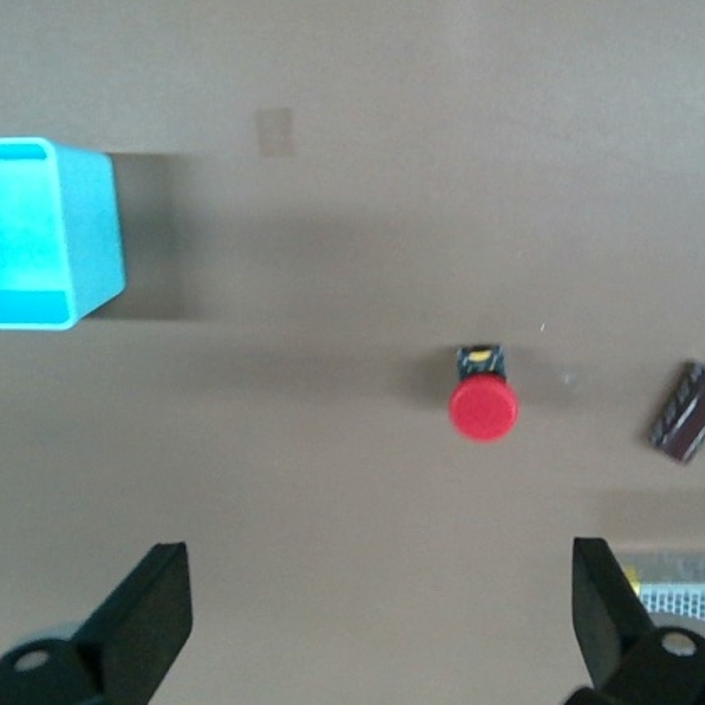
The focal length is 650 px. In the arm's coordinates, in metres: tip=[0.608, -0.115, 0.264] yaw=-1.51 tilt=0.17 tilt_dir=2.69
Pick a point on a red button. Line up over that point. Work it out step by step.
Red button: at (481, 402)
Spot straight below the gripper: (444, 307)
Gap right in the image ~ 0.025 m
Gap up in the image ~ -0.036 m
Image right, in the arm's axes = (cos(yaw), sin(yaw)) = (cos(-1.51), sin(-1.51)) = (0.061, -0.998)
Image up, in the arm's axes = (-sin(yaw), cos(yaw)) = (0.998, 0.061)
Move = gap right * image right + gap up * image up = 0.025 * (0.061, -0.998) + (-0.036) * (0.998, 0.061) = (-0.034, -0.027) m
Target = tip + move = (0.608, -0.115) + (-0.034, -0.027) = (0.574, -0.142) m
Distance to move = sqrt((-0.034)**2 + (-0.027)**2) = 0.043 m
Already lined up (within 0.02 m)? 0.043 >= 0.02, so no
